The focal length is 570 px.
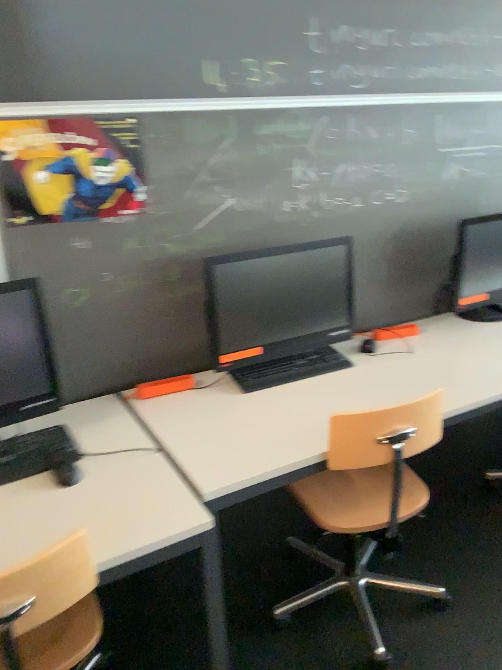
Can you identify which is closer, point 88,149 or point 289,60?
point 88,149

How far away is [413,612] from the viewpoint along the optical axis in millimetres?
1943

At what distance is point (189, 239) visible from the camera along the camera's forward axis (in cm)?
199

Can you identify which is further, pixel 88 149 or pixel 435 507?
pixel 435 507

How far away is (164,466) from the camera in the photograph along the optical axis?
5.03 ft

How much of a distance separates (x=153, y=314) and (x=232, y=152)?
0.62 m

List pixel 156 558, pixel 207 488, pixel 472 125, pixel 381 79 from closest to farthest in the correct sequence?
pixel 156 558 < pixel 207 488 < pixel 381 79 < pixel 472 125

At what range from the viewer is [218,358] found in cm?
197

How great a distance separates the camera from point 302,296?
2028 mm

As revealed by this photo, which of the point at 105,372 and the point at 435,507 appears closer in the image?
the point at 105,372

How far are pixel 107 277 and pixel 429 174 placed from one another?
142 centimetres

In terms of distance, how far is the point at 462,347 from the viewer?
7.34ft

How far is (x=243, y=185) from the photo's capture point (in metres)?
2.03

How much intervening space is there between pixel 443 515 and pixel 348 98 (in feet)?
5.71

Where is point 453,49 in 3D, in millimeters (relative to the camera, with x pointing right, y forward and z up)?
(870, 2452, 1222)

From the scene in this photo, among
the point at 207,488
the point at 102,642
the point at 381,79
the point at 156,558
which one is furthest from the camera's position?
the point at 381,79

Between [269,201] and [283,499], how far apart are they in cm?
128

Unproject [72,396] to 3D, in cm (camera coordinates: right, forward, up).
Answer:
(-60, 193, -20)

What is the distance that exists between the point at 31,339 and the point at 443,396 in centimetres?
125

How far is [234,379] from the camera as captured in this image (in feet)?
6.60

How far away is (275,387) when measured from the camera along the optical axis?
1962mm

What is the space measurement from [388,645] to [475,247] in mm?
1495

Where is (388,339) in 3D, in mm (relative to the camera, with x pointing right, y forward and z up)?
(557, 2319, -17)
